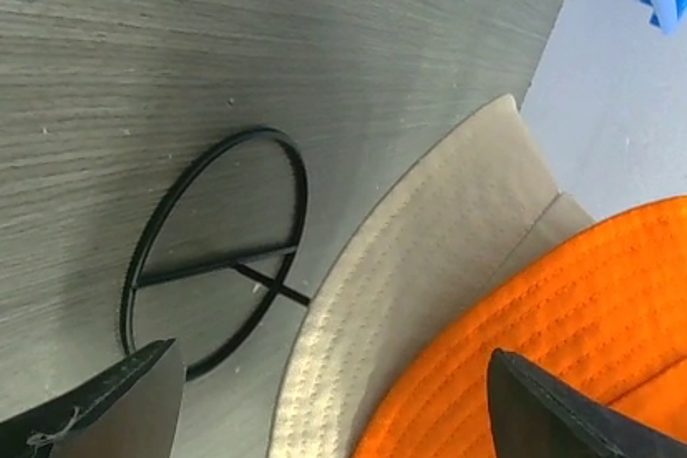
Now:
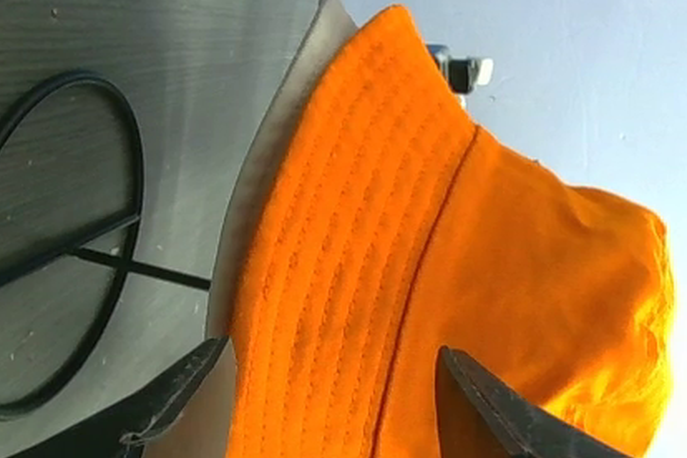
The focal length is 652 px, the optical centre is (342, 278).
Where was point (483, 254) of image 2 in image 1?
moved
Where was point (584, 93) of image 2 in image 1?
out of view
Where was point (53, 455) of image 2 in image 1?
on the gripper
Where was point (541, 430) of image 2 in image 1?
on the gripper
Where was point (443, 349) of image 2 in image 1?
on the gripper
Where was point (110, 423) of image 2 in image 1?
on the gripper
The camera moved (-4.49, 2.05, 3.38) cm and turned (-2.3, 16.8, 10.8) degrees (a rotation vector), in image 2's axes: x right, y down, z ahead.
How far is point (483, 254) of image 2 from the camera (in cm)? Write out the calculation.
Match in image 1: it moved, so can't triangulate
Depth ≈ 20.0 cm
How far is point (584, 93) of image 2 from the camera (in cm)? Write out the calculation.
Match in image 1: out of view, so can't triangulate
Depth ≈ 79.6 cm
